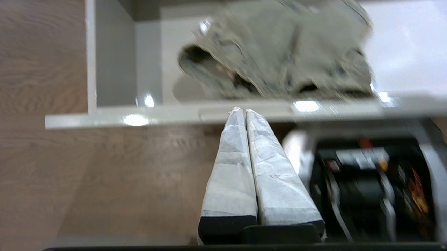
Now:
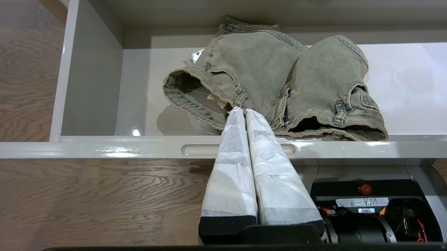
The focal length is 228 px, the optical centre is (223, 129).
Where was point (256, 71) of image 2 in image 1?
[260, 39]
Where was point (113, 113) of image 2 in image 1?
[134, 85]
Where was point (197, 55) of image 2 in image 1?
[204, 24]
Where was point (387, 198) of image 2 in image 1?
[385, 152]
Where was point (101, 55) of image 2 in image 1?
[118, 32]
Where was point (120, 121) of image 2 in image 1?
[140, 89]
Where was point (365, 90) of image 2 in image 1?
[360, 53]
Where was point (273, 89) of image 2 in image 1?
[277, 55]
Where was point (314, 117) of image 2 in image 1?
[311, 81]
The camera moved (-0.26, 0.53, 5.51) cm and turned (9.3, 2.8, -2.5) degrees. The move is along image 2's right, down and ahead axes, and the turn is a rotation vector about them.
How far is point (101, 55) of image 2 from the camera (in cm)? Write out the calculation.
In image 1: (118, 32)
Lens distortion: small
With the camera's turn undone = (118, 32) rotated by (-9.3, -2.8, 2.5) degrees = (114, 67)
Shift in x = 114 − 101 = 13 px
Pixels from centre = 114 − 223 = -109 px
Depth = (focal length × move right − pixels from centre × move ahead) ÷ shift = (228 × (-0.26) − (-109) × 5.51) ÷ 13 = (-59.28 − (-600.59)) ÷ 13 = 541.31 ÷ 13 = 41.6 cm
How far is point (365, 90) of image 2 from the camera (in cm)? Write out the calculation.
In image 1: (360, 53)
Lens distortion: small
With the camera's turn undone = (360, 53) rotated by (-9.3, -2.8, 2.5) degrees = (343, 99)
Shift in x = 343 − 365 = -22 px
Pixels from centre = 343 − 223 = 120 px
Depth = (focal length × move right − pixels from centre × move ahead) ÷ shift = (228 × (-0.26) − 120 × 5.51) ÷ (-22) = (-59.28 − 661.2) ÷ (-22) = -720.48 ÷ (-22) = 32.7 cm
